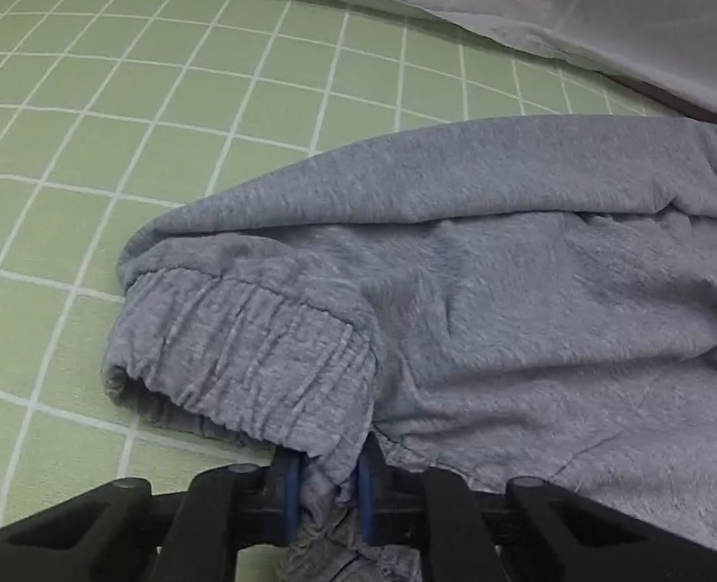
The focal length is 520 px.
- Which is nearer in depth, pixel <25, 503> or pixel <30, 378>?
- Pixel <25, 503>
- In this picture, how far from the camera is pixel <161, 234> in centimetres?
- 17.3 cm
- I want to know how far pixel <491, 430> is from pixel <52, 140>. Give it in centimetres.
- 22.6 cm
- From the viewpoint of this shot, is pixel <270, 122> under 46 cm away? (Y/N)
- Y
